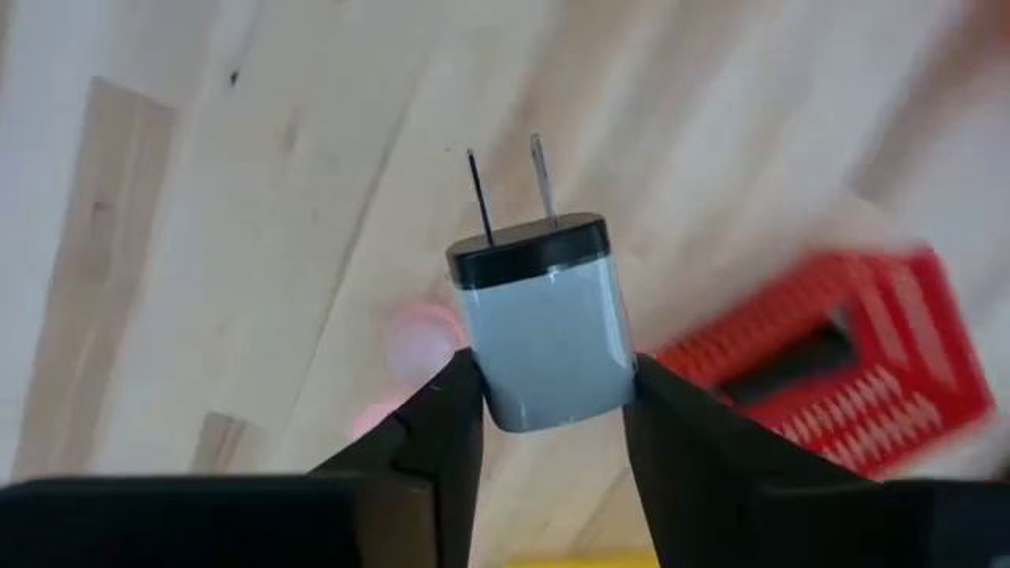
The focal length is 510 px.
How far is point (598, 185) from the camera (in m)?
0.262
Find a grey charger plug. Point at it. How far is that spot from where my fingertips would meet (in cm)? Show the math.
Where the fingertips would meet: pixel (555, 373), depth ≈ 10.9 cm
Grey charger plug: pixel (534, 275), depth ≈ 8.6 cm
Forward = object depth − fingertip depth = 8.6 − 10.9 = -2.3 cm
Right of the fingertips ≈ -0.6 cm
Down from the fingertips ≈ -2.0 cm
Straight-line distance = √(forward² + right² + down²) = √((-2.3)² + (-0.6)² + (-2.0)²) = 3.1 cm
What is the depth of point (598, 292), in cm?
8.8
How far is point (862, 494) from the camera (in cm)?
4.2
